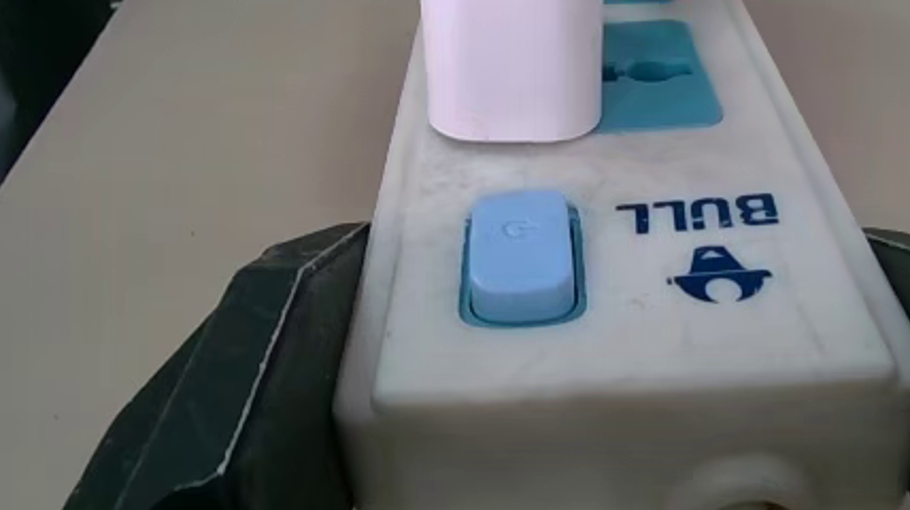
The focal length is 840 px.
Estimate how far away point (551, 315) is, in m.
0.08
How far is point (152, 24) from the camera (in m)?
0.23
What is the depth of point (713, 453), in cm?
7.7
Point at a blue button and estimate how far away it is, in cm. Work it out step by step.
Pixel: (517, 253)
Edges: (468, 257), (573, 257)
Apparent size = 573 − 468 = 105 px
Real size ≈ 1.0 cm
Depth = focal length × real size ÷ apparent size = 840 × 1.0 ÷ 105 = 8.0 cm
